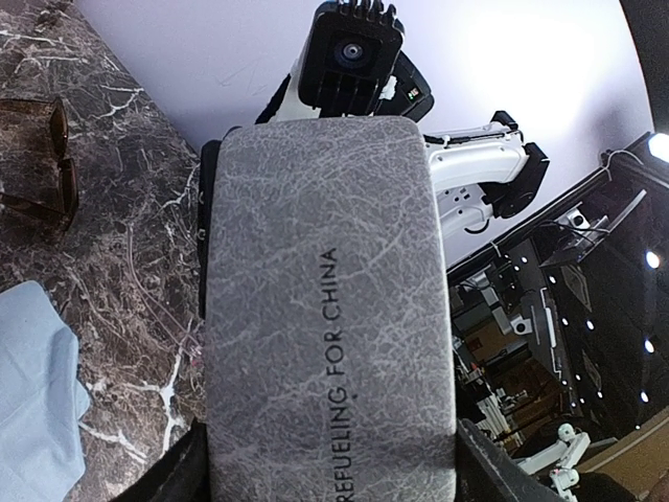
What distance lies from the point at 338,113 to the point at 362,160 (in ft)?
0.211

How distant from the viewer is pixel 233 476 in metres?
0.075

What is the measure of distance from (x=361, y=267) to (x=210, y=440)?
0.059 metres

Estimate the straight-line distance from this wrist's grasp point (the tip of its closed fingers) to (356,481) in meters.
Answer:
0.017

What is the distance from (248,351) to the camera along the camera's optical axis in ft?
0.281

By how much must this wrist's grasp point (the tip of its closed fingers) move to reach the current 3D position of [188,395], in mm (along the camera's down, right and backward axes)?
(79, -129, -206)

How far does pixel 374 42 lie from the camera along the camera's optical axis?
12.3cm

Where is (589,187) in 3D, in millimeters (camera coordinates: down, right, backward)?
(-151, 614, -671)

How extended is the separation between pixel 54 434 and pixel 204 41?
64.7 cm

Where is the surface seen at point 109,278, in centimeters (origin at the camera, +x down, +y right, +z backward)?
(2.4, -20.0, -29.0)

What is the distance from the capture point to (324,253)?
0.093 meters

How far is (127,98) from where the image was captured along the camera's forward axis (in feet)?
1.516

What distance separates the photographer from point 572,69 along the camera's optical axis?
1.854ft

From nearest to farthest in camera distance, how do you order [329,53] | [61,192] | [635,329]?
[329,53], [61,192], [635,329]

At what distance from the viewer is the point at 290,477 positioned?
76mm

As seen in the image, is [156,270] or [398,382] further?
[156,270]

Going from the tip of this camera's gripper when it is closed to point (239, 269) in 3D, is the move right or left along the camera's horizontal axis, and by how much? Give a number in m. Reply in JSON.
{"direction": "left", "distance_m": 0.025}

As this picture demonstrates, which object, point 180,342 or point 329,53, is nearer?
point 329,53

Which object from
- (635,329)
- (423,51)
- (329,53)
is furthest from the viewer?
(635,329)

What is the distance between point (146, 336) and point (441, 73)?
0.636 metres

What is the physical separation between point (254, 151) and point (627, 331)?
490.1 centimetres

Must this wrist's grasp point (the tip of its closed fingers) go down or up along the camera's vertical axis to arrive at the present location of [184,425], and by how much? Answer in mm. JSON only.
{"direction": "down", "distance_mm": 97}

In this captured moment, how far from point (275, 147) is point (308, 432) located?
0.078m

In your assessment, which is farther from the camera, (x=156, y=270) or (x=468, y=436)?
(x=156, y=270)

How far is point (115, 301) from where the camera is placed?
28.3 centimetres

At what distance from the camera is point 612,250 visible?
324.8 centimetres

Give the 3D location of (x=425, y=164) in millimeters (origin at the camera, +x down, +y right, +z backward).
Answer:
(-26, 29, -100)
